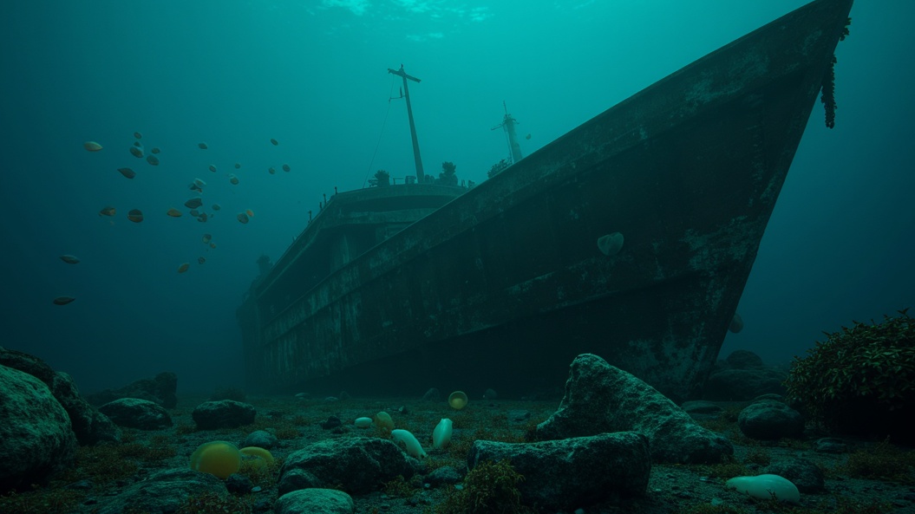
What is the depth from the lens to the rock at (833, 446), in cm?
416.8
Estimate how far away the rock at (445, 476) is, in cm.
388.3
